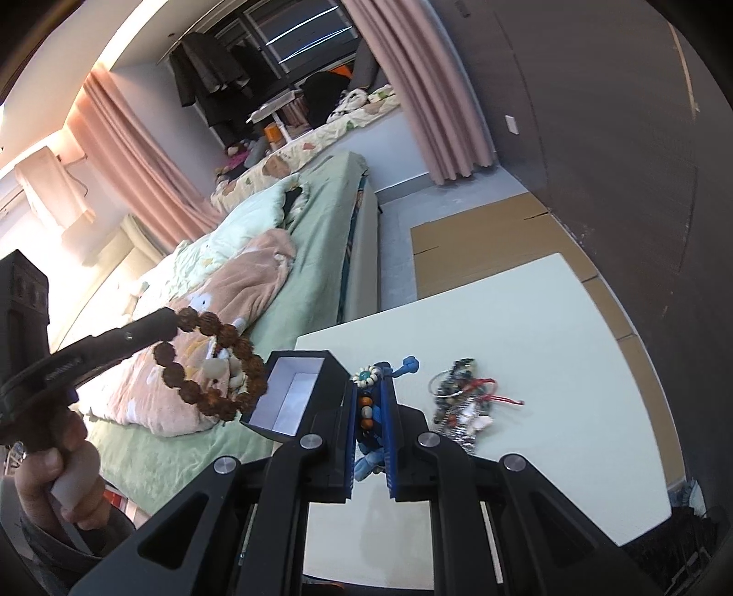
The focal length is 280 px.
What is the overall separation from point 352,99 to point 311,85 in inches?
15.59

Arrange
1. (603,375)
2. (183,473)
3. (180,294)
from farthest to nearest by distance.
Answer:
(180,294) → (183,473) → (603,375)

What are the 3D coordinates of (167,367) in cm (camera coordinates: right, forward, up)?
(-14.4, 16.5, -3.9)

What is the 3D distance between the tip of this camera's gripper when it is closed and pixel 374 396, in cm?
0.5

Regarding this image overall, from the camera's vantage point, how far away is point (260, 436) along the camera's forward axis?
379 mm

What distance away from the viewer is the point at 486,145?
1.35 metres

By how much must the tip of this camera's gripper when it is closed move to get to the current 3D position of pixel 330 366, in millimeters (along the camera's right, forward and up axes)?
(-45, 212, -29)

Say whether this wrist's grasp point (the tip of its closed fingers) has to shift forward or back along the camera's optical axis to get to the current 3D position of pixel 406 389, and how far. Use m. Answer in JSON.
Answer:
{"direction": "forward", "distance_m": 0.196}

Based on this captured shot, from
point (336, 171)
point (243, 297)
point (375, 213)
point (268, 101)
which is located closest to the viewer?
point (243, 297)

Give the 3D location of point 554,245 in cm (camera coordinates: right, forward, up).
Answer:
(73.2, 90.6, 26.8)

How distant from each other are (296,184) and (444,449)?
1.23m

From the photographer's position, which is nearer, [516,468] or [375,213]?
[516,468]

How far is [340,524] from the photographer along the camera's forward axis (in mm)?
241

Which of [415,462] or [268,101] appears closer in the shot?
[415,462]

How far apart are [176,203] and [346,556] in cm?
228.6

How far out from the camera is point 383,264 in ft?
4.40

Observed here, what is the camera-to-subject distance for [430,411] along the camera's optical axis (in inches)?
11.48

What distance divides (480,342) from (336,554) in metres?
0.29

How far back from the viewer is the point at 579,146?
551 millimetres

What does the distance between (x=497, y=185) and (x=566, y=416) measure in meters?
1.52

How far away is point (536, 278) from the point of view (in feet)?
1.08

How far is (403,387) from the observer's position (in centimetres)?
32.9

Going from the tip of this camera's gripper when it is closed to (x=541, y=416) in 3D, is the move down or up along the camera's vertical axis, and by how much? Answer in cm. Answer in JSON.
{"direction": "down", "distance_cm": 6.4}

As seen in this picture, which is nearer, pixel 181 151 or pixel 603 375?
pixel 603 375

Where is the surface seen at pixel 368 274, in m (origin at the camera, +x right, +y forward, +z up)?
(0.006, 1.012, 0.142)

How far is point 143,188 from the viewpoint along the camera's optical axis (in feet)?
5.07

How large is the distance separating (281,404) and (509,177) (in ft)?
5.45
